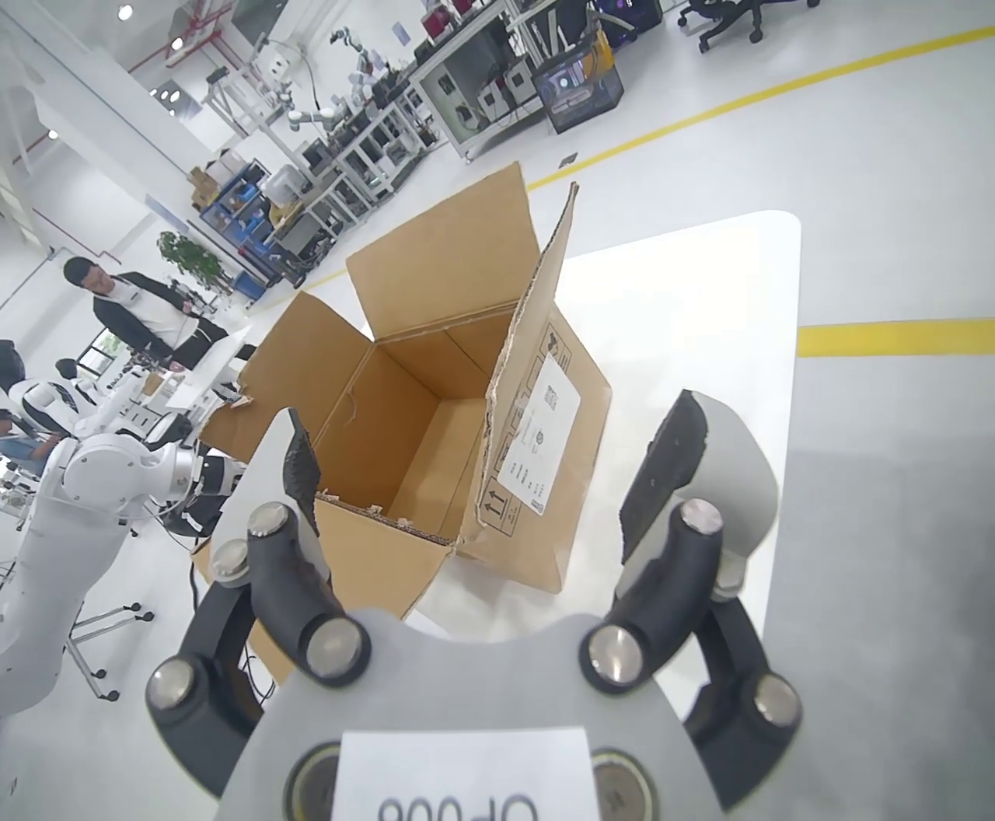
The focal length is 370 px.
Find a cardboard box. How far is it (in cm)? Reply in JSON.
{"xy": [413, 420], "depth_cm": 59.6}
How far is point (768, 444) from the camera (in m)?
0.310
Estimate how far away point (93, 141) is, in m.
3.807
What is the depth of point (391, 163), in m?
4.538
